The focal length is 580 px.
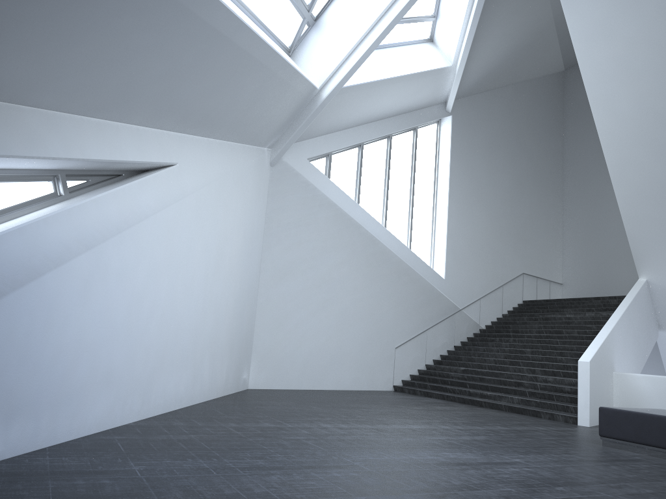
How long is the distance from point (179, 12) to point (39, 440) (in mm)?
4444

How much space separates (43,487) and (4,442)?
1001 millimetres

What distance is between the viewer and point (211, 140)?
10335 millimetres

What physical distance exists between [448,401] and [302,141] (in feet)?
25.8

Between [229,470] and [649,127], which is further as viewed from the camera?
[649,127]

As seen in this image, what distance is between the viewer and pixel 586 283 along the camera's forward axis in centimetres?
2419

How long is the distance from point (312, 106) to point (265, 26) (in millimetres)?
2926

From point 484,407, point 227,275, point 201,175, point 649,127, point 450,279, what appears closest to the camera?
point 201,175

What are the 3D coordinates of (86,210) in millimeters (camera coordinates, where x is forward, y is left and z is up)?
(6053, 2583, 413)

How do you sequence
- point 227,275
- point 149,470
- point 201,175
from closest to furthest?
point 149,470 → point 201,175 → point 227,275

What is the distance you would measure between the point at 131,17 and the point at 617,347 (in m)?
12.3

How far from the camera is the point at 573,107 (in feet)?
86.0

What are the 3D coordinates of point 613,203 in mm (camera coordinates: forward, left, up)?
(23598, -11482, 1903)

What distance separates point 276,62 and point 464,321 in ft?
43.1

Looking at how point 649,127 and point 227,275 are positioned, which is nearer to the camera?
point 227,275

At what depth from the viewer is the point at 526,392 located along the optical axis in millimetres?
13629

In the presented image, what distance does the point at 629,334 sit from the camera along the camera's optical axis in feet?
46.7

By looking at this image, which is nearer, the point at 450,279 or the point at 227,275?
the point at 227,275

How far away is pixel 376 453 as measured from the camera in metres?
6.45

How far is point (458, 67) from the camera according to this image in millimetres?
17132

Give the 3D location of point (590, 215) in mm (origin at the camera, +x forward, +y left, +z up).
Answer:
(24513, -10960, 1451)

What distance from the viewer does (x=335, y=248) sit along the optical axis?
52.8ft

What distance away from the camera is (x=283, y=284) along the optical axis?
14753 mm
